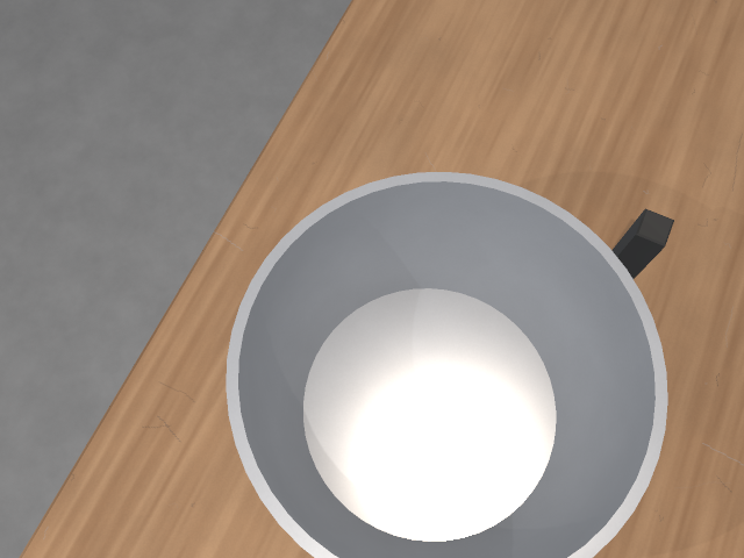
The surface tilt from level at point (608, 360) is 80°.
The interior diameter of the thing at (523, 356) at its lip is 146 mm.
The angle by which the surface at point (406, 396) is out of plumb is 90°.
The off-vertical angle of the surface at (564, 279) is 9°.
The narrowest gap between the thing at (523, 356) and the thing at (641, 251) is 33 mm.
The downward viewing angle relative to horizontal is 69°.
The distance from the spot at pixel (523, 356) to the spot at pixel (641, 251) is 70 mm.
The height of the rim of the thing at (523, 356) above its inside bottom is 78 mm.
